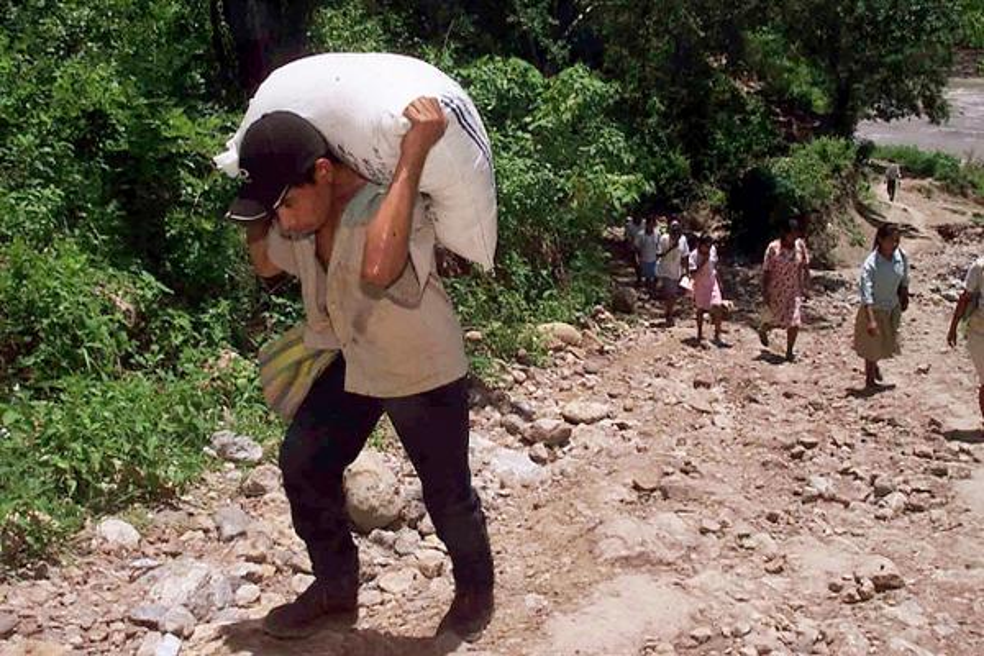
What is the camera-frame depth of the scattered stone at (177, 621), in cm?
330.1
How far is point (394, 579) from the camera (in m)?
3.74
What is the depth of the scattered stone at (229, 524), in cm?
416.4
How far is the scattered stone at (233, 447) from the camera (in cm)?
482.2
